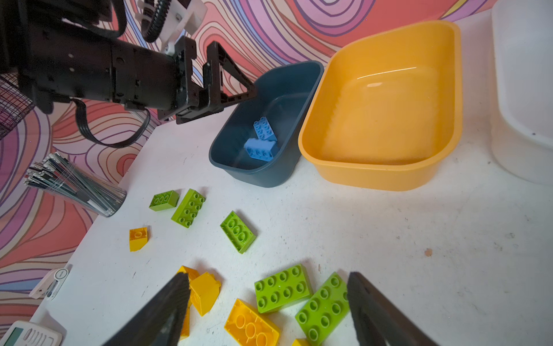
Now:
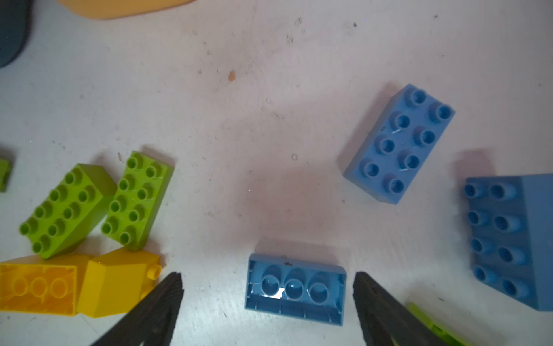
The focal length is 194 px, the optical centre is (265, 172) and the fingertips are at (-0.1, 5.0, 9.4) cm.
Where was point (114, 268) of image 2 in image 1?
out of view
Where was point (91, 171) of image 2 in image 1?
[304, 271]
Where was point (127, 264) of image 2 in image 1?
out of view
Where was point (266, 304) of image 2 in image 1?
out of view
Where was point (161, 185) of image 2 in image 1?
[349, 310]
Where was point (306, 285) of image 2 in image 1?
out of view
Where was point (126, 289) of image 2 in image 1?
out of view
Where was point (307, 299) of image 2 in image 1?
out of view
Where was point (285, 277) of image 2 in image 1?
out of view
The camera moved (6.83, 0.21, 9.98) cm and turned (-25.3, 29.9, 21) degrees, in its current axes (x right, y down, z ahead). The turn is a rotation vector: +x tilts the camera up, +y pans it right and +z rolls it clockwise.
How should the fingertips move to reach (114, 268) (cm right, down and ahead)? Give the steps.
In image 1: out of view, so can't triangulate
Depth ≈ 12.5 cm
Right of the camera ≈ -9.7 cm
Down from the camera ≈ 5.8 cm
Offset = (right, down, depth) − fingertips = (-9.7, 5.8, 12.5) − (-0.1, 5.0, 9.4) = (-9.6, 0.8, 3.1) cm
Between the fingers? no
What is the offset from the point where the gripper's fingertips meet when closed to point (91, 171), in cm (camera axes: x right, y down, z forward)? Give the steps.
In image 1: (304, 271)
Lens distortion: small
Corrected for the turn = (304, 271) rotated by (25.3, -29.9, -21) degrees = (217, 178)
Parallax in x = 217 − 91 = 126 px
Pixels from centre = 217 − 265 = -48 px
Depth = (focal length × move right − pixels from centre × move ahead) ÷ parallax = (194 × 6.83 − (-48) × 9.98) ÷ 126 = (1325.02 − (-479.04)) ÷ 126 = 1804.06 ÷ 126 = 14.3 cm
Right of the camera = (x − centre x) × depth ÷ focal length = (91 − 265) × 14.3 ÷ 194 = -12.8 cm
Down from the camera = (y − centre y) × depth ÷ focal length = (171 − 172) × 14.3 ÷ 194 = -0.1 cm
Offset = (right, down, depth) − fingertips = (-12.8, -0.1, 14.3) − (-0.1, 5.0, 9.4) = (-12.7, -5.1, 4.9) cm
Between the fingers? no
